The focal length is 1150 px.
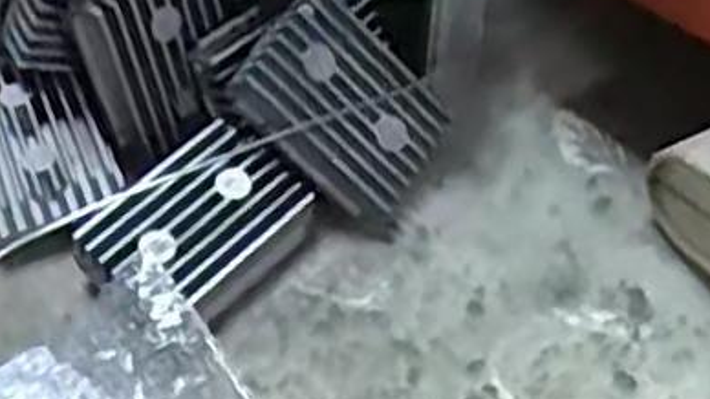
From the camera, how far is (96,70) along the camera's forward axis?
260 millimetres

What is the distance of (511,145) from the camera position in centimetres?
28.0

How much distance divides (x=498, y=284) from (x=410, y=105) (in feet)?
0.148

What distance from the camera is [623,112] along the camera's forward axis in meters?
0.285

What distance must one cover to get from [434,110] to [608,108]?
49mm

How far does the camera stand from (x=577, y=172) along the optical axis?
27.5 cm

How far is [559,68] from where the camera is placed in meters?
0.295

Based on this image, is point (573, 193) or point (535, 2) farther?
point (535, 2)

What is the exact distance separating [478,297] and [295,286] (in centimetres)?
4.1

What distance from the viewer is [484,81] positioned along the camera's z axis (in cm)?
29.9

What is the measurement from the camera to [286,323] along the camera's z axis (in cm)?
25.0

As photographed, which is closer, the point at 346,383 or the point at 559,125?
the point at 346,383

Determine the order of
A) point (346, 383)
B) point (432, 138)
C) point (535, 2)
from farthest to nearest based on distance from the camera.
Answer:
point (535, 2) > point (432, 138) > point (346, 383)

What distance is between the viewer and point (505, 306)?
9.93 inches

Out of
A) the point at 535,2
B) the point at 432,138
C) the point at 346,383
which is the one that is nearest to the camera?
the point at 346,383

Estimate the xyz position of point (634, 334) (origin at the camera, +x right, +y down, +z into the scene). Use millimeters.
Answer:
(60, 29, 246)

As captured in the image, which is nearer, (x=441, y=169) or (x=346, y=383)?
(x=346, y=383)

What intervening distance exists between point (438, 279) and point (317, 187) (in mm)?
34

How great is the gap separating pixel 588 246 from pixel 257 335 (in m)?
0.078

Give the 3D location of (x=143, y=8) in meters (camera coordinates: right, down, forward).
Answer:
(-0.046, -0.042, 0.251)

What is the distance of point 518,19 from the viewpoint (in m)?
0.303

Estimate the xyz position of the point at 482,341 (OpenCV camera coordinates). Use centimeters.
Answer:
(2.7, 3.0, 24.7)
